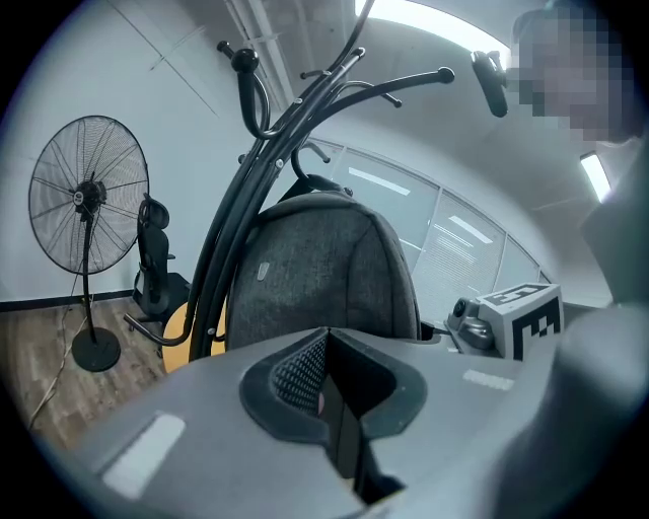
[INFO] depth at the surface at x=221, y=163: 1.266m
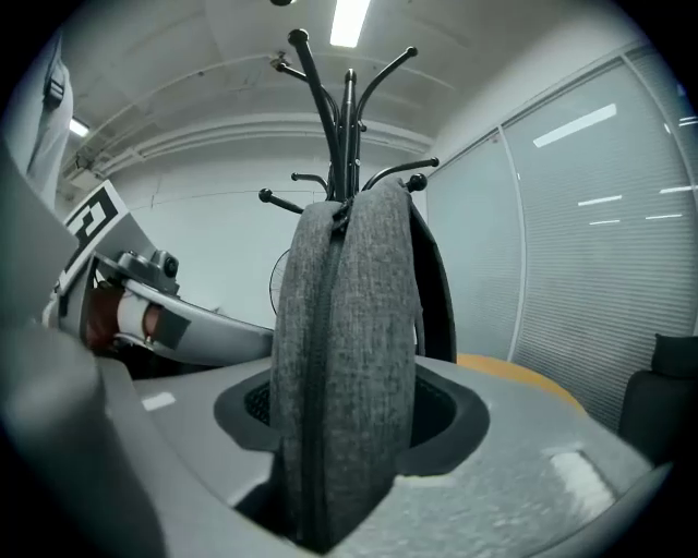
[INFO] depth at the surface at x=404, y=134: 1.383m
